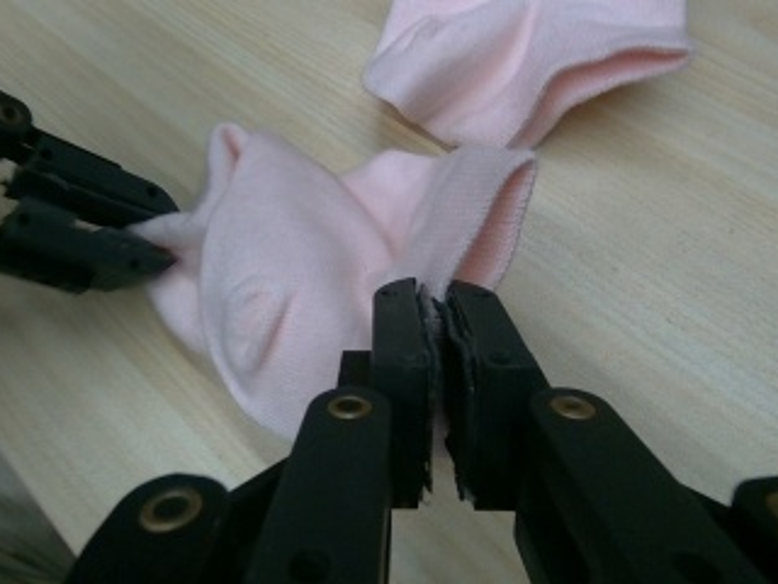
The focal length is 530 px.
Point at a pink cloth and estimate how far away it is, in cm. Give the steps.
Position in the image: (485, 66)
Edge pixels: (365, 74), (657, 74)
Apparent span = 657 − 365 = 292 px
Actual span ≈ 7.6 cm
Depth = focal length × actual span ÷ apparent span = 530 × 7.6 ÷ 292 = 13.8 cm
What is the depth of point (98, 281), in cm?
14.2
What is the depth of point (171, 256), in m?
0.144
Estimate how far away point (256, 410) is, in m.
0.100
